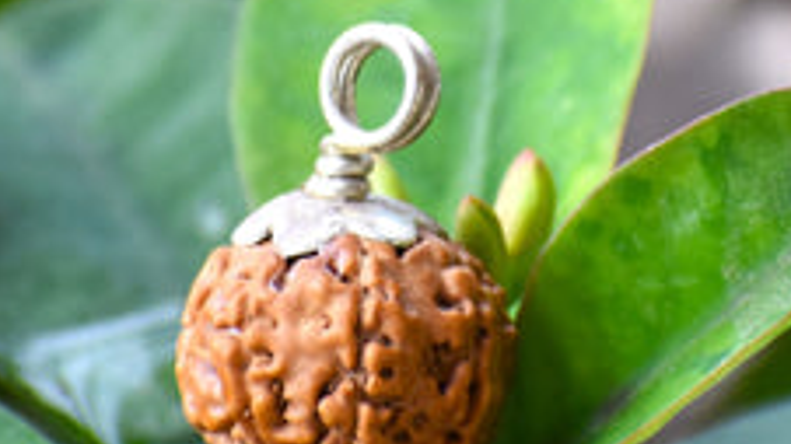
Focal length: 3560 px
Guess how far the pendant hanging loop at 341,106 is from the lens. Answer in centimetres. 18.7
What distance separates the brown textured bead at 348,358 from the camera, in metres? 0.177
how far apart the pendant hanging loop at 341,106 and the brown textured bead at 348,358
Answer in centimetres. 1.6
